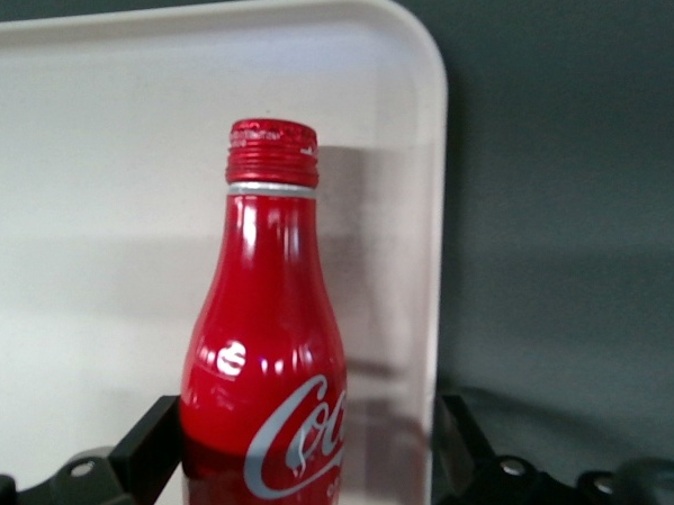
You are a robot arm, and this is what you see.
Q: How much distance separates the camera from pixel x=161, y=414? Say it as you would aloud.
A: One hundred twenty-five millimetres
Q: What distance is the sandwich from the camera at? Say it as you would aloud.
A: No sandwich visible
